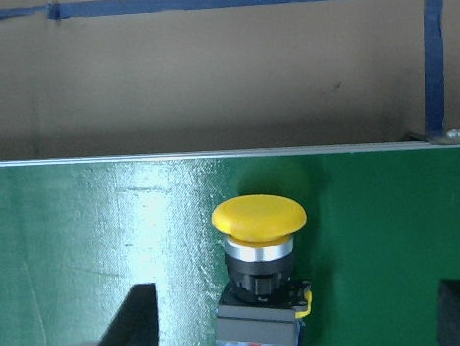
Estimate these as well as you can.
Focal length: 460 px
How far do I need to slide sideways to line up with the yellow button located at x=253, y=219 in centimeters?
1.5 cm to the left.
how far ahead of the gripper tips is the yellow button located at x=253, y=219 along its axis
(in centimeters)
4.1 cm.
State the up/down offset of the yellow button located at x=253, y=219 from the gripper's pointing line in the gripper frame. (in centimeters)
1.3 cm up.
